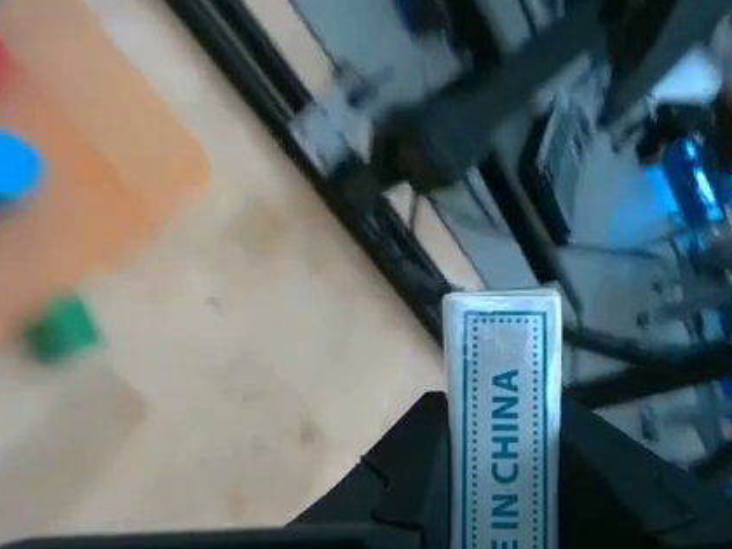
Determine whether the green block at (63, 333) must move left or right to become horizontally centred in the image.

right

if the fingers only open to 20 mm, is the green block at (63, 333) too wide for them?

yep

